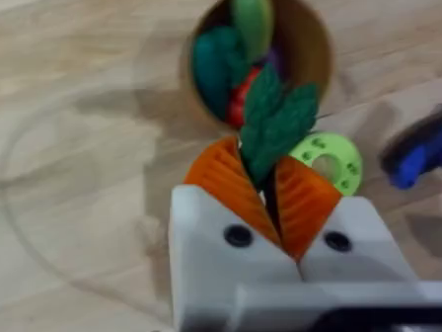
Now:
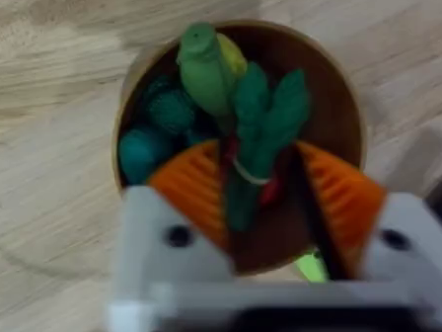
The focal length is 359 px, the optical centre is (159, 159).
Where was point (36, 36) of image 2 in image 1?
[132, 16]
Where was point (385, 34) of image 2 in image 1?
[356, 37]
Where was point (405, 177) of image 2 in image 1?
[367, 131]
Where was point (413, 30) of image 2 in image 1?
[375, 36]
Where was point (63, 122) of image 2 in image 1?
[142, 69]
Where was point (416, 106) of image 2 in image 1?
[376, 85]
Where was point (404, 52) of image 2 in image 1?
[368, 50]
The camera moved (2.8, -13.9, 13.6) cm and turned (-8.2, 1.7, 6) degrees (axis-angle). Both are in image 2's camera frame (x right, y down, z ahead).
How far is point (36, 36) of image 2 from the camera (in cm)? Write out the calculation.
Same point in image 1: (132, 16)
Lens distortion: small
With the camera's turn undone = (132, 16) rotated by (8.2, -1.7, -6) degrees = (100, -44)
Disparity in y = -44 − 36 = -80 px
Pixels from centre = -44 − 159 = -203 px
Depth = (focal length × move down − pixels from centre × move ahead) ÷ disparity = (359 × (-13.9) − (-203) × 13.6) ÷ (-80) = (-4990.1 − (-2760.8)) ÷ (-80) = -2229.3 ÷ (-80) = 27.9 cm
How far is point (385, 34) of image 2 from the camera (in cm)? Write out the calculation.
Same point in image 1: (356, 37)
Lens distortion: small
With the camera's turn undone = (356, 37) rotated by (8.2, -1.7, -6) degrees = (338, -42)
Disparity in y = -42 − 34 = -76 px
Pixels from centre = -42 − 159 = -201 px
Depth = (focal length × move down − pixels from centre × move ahead) ÷ disparity = (359 × (-13.9) − (-201) × 13.6) ÷ (-76) = (-4990.1 − (-2733.6)) ÷ (-76) = -2256.5 ÷ (-76) = 29.7 cm
